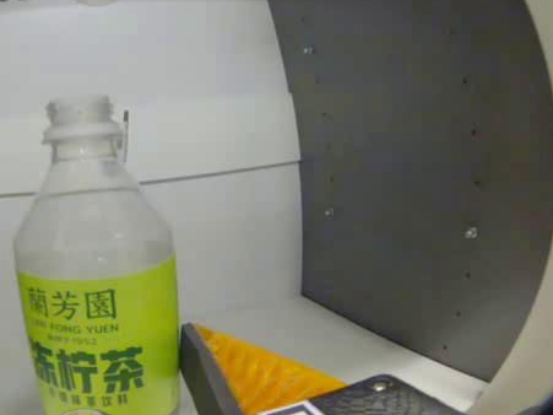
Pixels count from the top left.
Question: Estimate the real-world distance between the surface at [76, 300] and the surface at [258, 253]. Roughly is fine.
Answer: 304 millimetres

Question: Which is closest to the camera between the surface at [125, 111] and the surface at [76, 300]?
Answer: the surface at [76, 300]

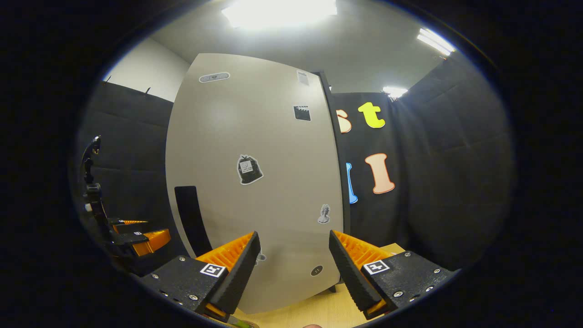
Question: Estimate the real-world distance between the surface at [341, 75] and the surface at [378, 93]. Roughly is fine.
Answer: 504 millimetres

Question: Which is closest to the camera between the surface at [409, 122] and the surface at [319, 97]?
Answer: the surface at [319, 97]

